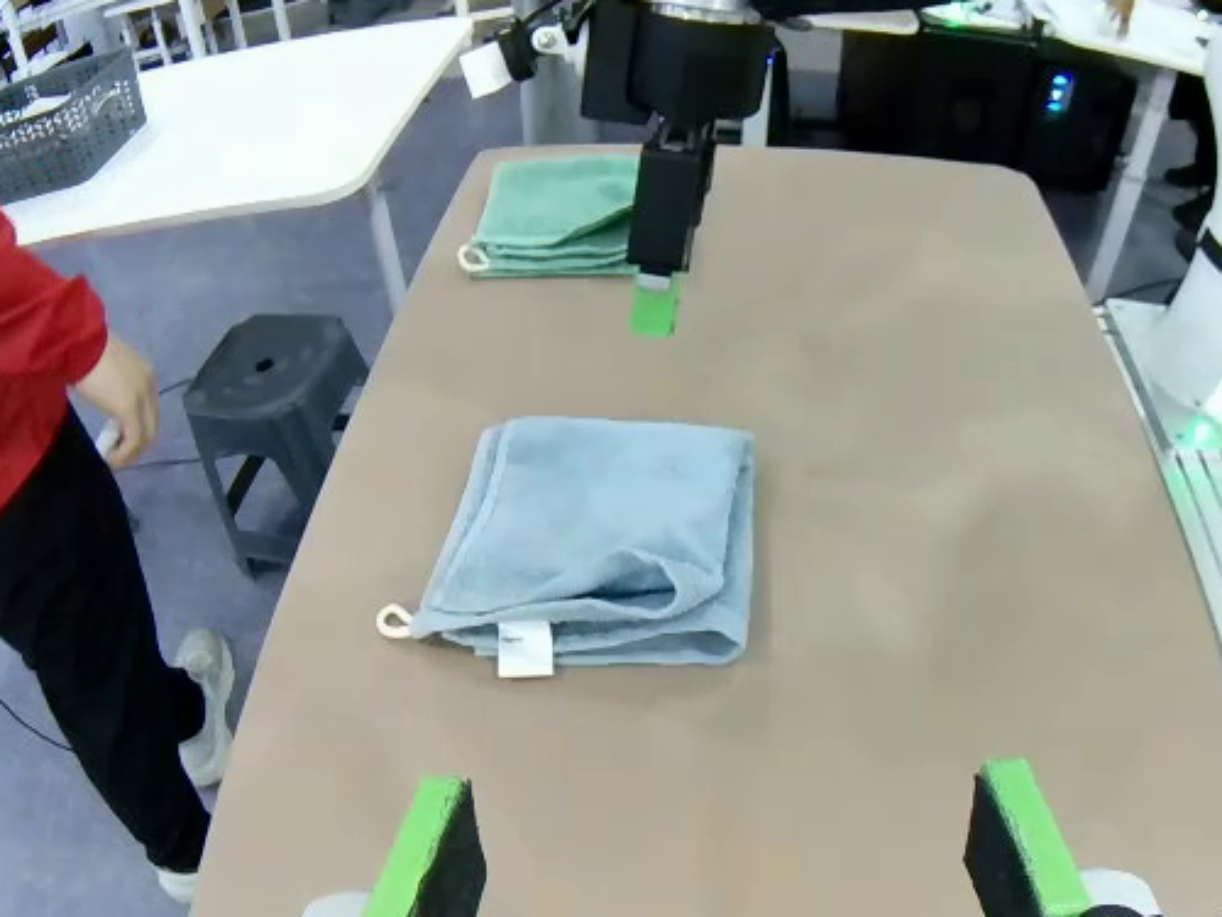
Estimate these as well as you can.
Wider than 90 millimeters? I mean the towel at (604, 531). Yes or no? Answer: yes
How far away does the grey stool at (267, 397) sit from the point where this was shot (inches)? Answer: Roughly 50.6 inches from the viewpoint.
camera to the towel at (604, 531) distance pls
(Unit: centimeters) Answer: The camera is 55.0 centimeters from the towel at (604, 531).
